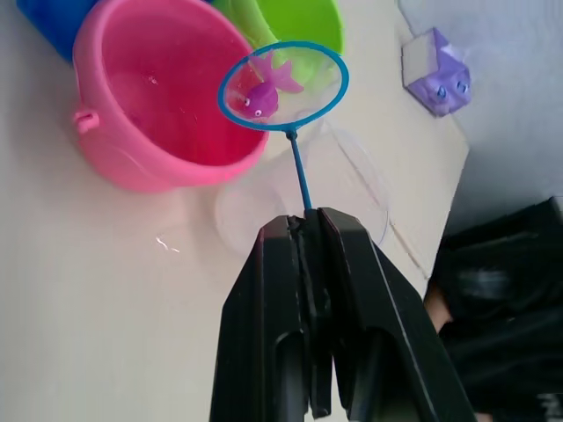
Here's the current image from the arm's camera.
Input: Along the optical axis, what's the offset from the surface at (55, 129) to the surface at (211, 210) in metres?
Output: 0.07 m
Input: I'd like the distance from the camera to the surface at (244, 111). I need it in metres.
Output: 0.19 m
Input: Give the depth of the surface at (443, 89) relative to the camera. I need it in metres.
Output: 0.62 m
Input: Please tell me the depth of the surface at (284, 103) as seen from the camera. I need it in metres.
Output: 0.20 m
